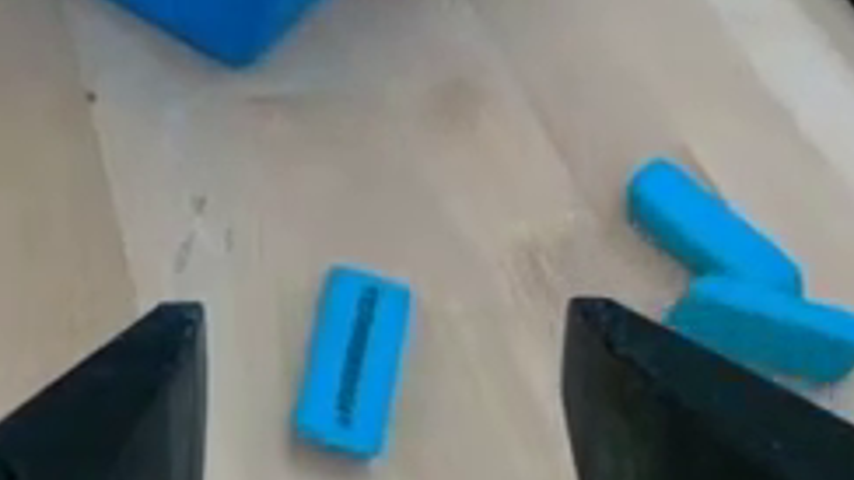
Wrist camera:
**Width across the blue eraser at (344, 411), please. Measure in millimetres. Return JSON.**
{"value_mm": 22}

